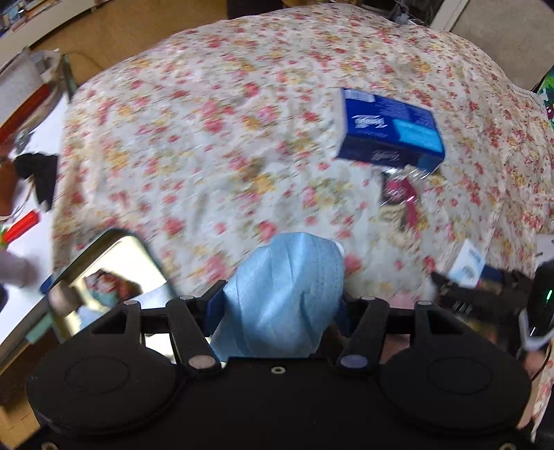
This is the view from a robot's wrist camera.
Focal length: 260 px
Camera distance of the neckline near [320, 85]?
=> not visible
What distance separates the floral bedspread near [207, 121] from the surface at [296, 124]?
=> 0.121 meters
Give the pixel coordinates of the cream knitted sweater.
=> cream knitted sweater not visible
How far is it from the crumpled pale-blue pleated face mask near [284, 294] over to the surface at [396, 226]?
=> 0.232 meters
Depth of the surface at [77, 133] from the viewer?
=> 0.330 meters
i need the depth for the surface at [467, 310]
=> 0.199 meters
